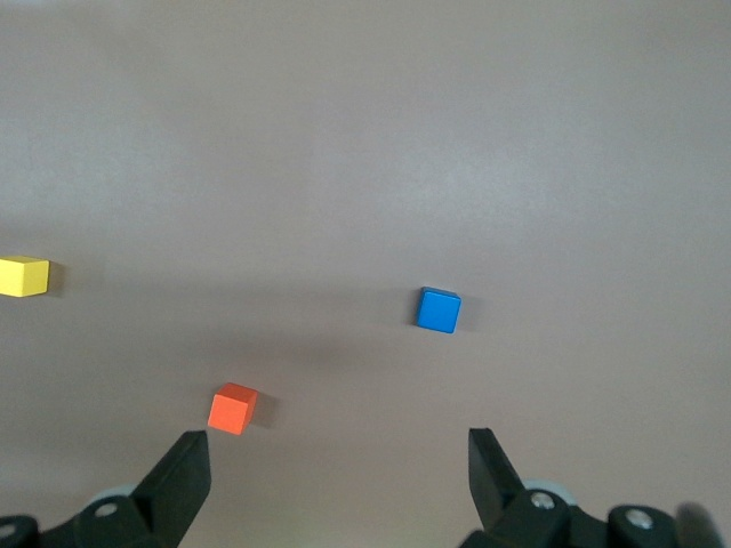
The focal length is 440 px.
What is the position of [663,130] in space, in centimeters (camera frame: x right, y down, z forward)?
(39.8, -19.6, 59.1)

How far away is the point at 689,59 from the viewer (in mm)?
578

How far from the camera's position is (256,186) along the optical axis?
0.632m

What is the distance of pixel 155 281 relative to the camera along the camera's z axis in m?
0.657

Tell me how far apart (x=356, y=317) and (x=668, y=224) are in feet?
1.486

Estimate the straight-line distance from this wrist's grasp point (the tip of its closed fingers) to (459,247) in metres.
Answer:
0.493

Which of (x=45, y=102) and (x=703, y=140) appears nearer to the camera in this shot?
(x=703, y=140)

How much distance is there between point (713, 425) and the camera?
0.633m

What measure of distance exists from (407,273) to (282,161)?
0.780 feet

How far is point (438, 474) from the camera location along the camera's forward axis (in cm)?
66.6

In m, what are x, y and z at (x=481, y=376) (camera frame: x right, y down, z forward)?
(0.165, 0.147, 0.644)

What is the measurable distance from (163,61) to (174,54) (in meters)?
0.018

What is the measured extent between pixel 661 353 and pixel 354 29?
0.627 metres

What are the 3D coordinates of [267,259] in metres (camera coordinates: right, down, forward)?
(-0.146, -0.023, 0.643)

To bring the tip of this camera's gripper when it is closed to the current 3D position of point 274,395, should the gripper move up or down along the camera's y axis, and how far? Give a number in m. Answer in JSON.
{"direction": "down", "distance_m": 0.121}

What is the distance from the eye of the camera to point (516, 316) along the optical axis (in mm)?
632

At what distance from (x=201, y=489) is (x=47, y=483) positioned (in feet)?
2.546

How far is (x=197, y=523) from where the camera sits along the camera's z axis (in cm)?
70.1

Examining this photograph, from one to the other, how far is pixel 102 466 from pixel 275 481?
28.2 cm

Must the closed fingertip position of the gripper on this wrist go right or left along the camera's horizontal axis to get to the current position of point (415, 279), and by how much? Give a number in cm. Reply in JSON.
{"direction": "right", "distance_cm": 7.8}

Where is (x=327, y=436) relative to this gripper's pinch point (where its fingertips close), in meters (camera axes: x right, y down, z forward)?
(-0.052, 0.185, 0.506)

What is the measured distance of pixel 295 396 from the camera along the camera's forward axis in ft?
2.183

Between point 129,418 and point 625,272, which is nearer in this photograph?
point 625,272

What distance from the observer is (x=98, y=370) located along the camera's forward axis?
2.230 feet
